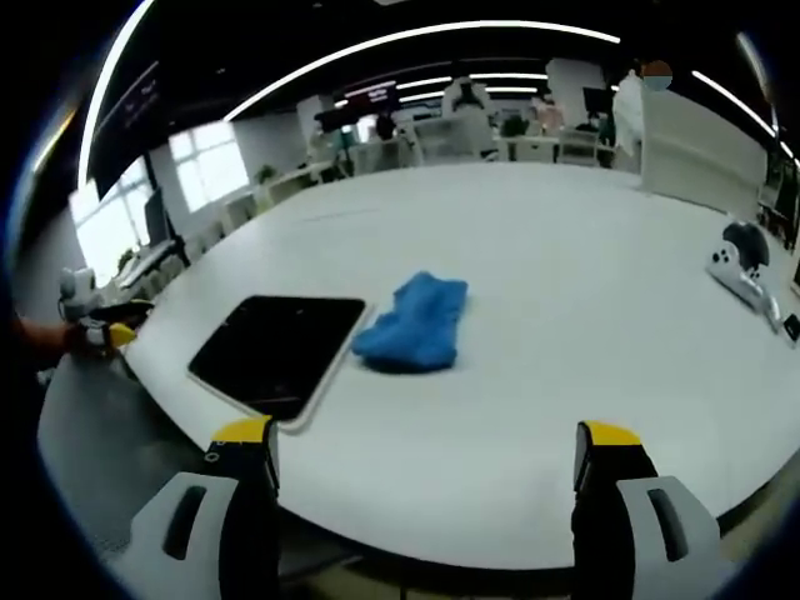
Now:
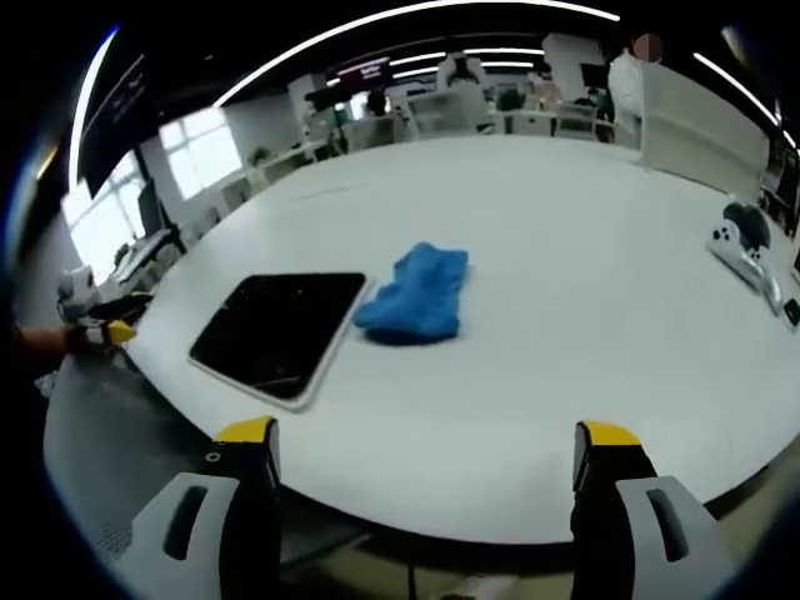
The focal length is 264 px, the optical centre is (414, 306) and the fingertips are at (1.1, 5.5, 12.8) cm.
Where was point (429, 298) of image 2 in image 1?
[427, 328]
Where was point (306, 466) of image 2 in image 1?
[303, 486]
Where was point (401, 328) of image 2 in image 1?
[399, 357]
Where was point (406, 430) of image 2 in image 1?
[402, 456]
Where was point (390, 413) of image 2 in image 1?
[386, 439]
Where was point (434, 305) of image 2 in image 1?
[431, 335]
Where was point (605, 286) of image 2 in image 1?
[604, 314]
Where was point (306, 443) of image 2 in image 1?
[303, 463]
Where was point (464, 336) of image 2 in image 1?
[461, 366]
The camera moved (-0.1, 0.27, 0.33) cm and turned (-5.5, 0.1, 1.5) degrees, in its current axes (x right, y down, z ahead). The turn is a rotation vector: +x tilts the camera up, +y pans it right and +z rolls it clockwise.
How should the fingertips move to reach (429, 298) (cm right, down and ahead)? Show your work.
In image 1: (427, 328)
Lens distortion: small
Without the rotation = (427, 328) rotated by (5.5, -0.1, -1.5) degrees = (427, 302)
Parallax in y = 302 − 298 = 4 px, too small to triangulate
Estimated depth ≈ 21.3 cm
Right of the camera = (x − centre x) × depth / focal length = (429 − 414) × 21.3 / 264 = 1.2 cm
Down from the camera = (y − centre y) × depth / focal length = (298 − 306) × 21.3 / 264 = -0.6 cm
From the fingertips = (right, down, depth) − fingertips = (1.2, -0.6, 21.3) − (1.1, 5.5, 12.8) = (0.1, -6.1, 8.5) cm
Would closing now pinch that exact spot? no
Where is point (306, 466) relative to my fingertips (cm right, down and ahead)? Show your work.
In image 1: (303, 486)
Lens distortion: too large to triangulate
Estimated depth ≈ 14.4 cm
Right of the camera ≈ -7.3 cm
Down from the camera ≈ 10.9 cm
From the fingertips = (right, down, depth) − fingertips = (-7.3, 10.9, 14.4) − (1.1, 5.5, 12.8) = (-8.4, 5.4, 1.6) cm
Would closing now pinch that exact spot? no
